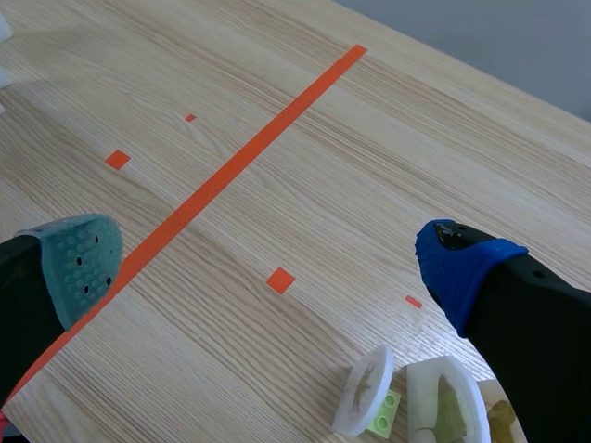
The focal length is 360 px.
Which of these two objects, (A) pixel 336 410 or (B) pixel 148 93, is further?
(B) pixel 148 93

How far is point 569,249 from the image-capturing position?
358 mm

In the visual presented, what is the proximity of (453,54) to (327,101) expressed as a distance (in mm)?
904

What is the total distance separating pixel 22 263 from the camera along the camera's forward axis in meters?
0.081

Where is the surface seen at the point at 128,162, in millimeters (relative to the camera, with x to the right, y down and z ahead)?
(-176, -63, 382)

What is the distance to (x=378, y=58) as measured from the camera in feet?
1.568

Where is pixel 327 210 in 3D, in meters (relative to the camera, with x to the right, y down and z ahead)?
(0.033, -0.011, 0.366)

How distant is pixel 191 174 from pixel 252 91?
0.135m

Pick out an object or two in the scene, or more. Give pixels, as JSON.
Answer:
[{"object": "green brick", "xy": [384, 417]}]

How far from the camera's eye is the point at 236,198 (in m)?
0.368

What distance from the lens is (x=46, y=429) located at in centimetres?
26.8

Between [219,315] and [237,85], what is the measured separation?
10.90 inches

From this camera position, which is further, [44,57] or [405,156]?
[44,57]

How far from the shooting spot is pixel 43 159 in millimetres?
379

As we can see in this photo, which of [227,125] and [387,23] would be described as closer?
[227,125]

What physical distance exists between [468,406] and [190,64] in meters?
0.456

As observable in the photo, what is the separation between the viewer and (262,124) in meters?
0.414

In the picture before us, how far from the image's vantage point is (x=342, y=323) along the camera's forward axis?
315mm
